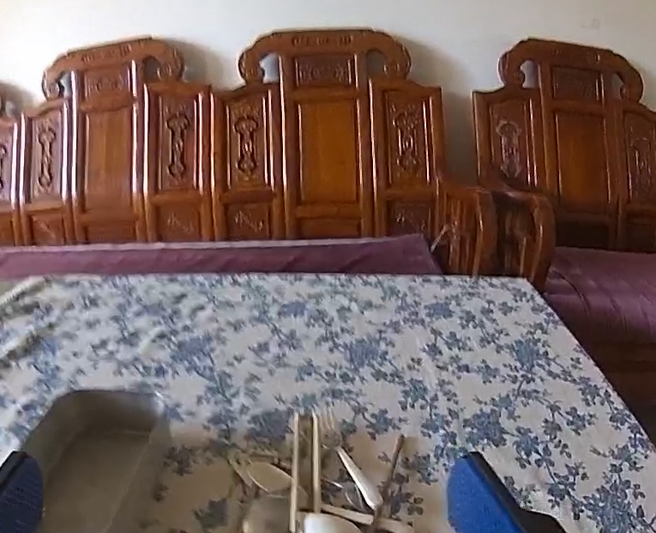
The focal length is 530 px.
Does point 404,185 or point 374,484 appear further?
point 404,185

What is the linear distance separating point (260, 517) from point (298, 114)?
1.35 m

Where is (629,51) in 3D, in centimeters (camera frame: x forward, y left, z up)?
(149.3, -105.6, 74.7)

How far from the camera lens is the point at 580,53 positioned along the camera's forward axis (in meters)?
1.48

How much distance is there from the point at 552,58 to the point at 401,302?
114.1 cm

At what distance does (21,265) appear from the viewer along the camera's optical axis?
1.43m

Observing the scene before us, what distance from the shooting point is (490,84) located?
5.160 feet

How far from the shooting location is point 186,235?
1.62 metres

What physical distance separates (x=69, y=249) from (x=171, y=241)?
13.46 inches

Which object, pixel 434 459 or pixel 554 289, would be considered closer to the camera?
pixel 434 459

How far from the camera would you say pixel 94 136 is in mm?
1600

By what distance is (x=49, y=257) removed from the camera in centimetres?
148.8

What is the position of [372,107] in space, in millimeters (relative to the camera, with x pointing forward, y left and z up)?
(1549, -143, 478)

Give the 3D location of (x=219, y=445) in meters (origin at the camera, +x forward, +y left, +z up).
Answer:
(0.504, 0.107, -0.180)

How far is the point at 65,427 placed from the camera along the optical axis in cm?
48.2

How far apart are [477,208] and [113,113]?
119.9cm

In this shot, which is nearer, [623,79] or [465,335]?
[465,335]

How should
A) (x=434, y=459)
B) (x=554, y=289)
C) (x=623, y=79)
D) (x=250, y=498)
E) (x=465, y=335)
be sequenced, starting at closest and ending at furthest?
(x=250, y=498), (x=434, y=459), (x=465, y=335), (x=554, y=289), (x=623, y=79)

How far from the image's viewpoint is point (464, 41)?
60.65 inches

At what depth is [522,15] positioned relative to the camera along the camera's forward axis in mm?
1500

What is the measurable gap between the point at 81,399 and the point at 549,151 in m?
1.50

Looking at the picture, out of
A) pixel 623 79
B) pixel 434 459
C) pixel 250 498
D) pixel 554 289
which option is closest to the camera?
pixel 250 498

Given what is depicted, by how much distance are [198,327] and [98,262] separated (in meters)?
0.82
